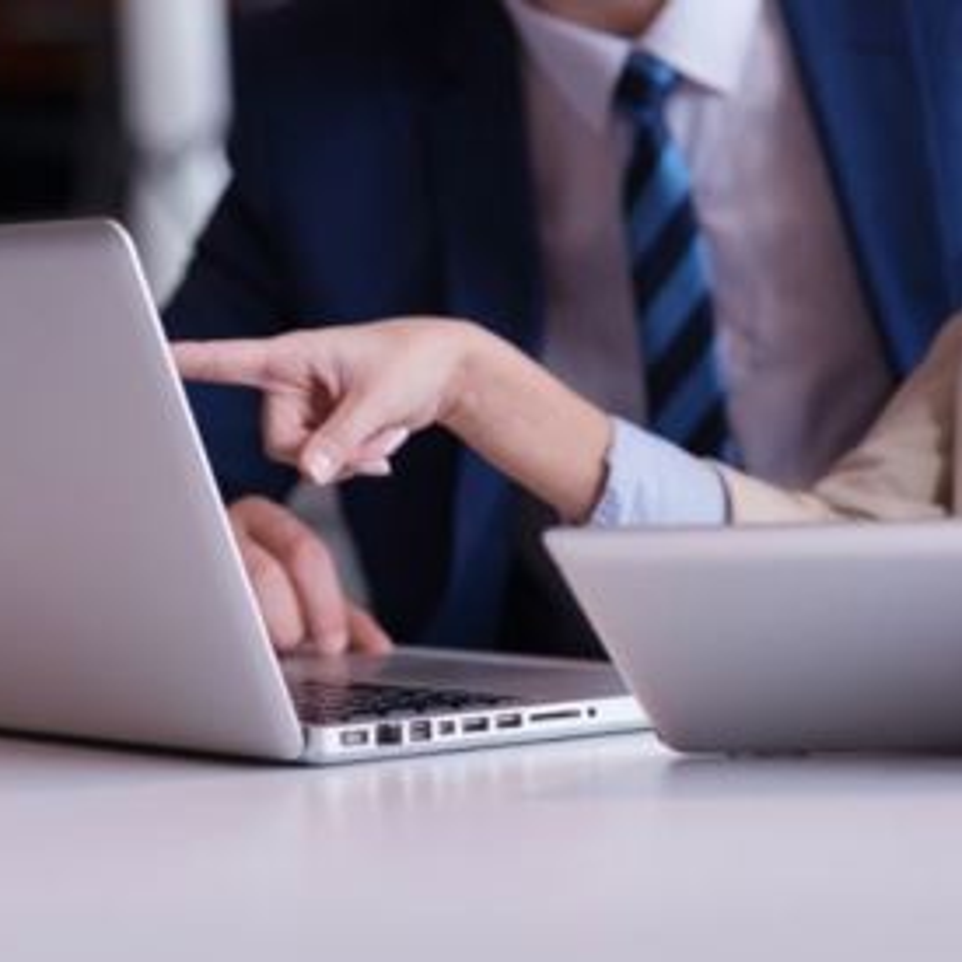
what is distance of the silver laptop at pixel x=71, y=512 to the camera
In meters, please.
1.918 meters
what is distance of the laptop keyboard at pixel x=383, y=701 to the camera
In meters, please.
2.000 meters
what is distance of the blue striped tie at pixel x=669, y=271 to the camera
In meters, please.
2.626 meters
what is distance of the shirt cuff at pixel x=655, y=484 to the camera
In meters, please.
2.310 meters
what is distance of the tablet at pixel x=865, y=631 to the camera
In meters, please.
1.811 meters
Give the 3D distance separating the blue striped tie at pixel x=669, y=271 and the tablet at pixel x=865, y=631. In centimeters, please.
83.7 centimeters
